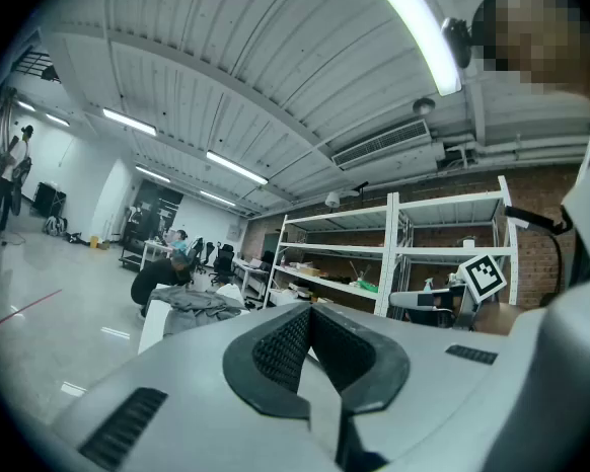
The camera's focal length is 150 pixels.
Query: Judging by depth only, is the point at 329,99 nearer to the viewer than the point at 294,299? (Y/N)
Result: Y
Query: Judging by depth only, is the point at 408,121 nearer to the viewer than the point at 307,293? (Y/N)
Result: Y
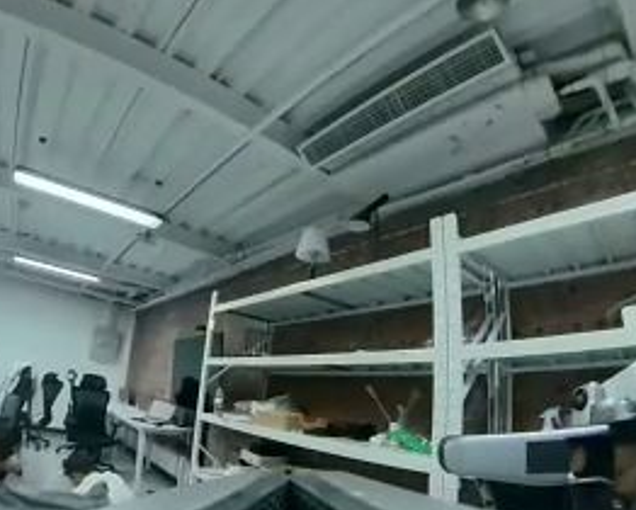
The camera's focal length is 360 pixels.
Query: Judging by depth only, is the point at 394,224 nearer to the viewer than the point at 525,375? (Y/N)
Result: N
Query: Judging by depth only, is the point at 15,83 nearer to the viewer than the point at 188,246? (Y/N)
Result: Y
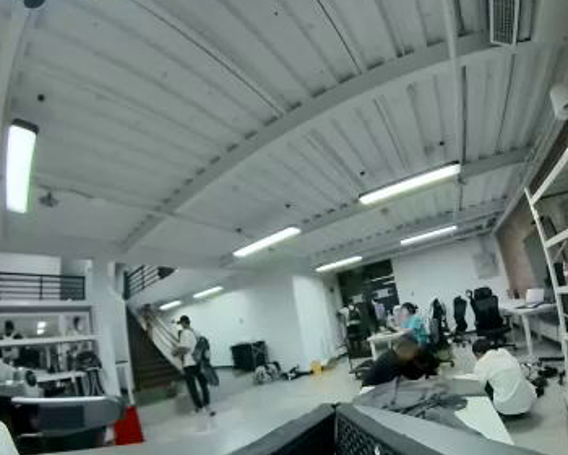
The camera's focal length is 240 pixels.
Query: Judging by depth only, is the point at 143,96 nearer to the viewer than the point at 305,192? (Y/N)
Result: Y
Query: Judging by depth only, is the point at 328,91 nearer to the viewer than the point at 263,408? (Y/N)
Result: Y
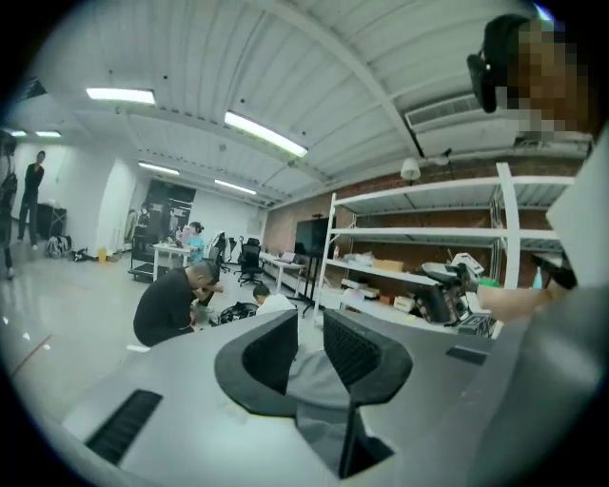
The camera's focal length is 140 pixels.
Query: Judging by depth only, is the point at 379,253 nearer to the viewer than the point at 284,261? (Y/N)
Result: Y
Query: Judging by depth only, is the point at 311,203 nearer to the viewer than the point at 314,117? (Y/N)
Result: N
